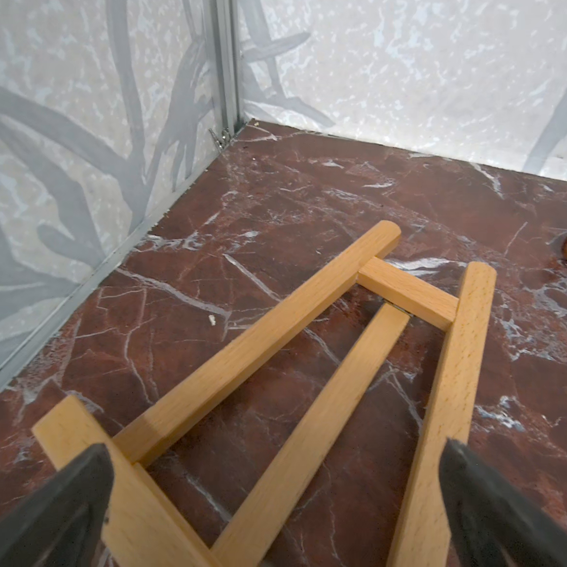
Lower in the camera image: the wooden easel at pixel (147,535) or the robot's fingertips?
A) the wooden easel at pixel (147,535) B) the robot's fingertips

A

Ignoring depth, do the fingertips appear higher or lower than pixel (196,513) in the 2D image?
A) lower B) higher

B

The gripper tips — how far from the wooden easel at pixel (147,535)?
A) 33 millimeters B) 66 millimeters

B

